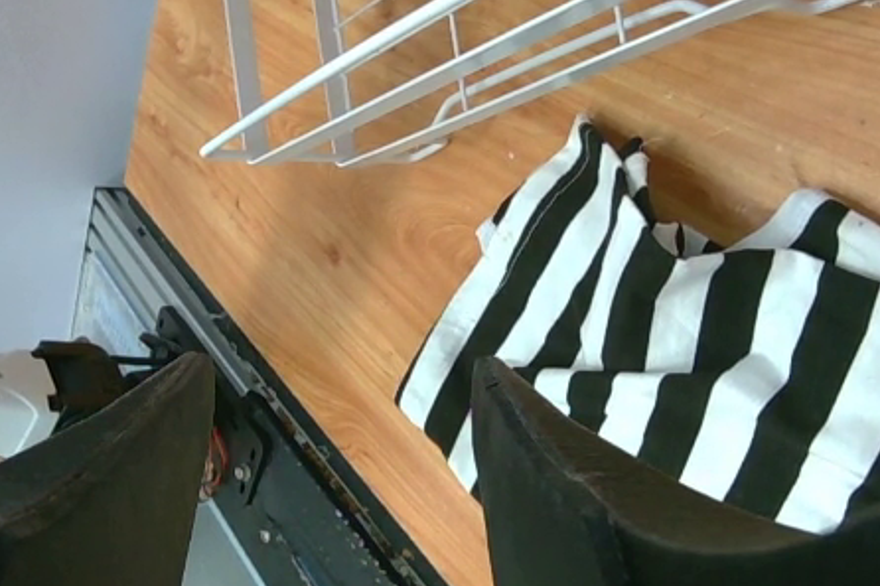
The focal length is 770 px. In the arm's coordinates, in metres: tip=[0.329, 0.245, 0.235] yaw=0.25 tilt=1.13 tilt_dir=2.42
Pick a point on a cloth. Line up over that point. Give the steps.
Cloth: pixel (809, 369)
Spot straight below the gripper: (782, 320)
Error right in the image: about 0.010 m
Error up in the image: about -0.018 m
Image right, in the arm's axes = (cos(yaw), sin(yaw)) = (cos(0.25), sin(0.25)) = (0.969, 0.247)
Image up, in the arm's axes = (-sin(yaw), cos(yaw)) = (-0.247, 0.969)
Move = error right * image right + error up * image up = 0.010 * (0.969, 0.247) + (-0.018) * (-0.247, 0.969) = (0.014, -0.015) m
New position = tip + move = (0.329, 0.245) + (0.014, -0.015) = (0.343, 0.230) m
Distance to move = sqrt(0.014^2 + (-0.015)^2) = 0.021 m
Lined up to begin with (within 0.02 m)? 0.021 >= 0.02, so no
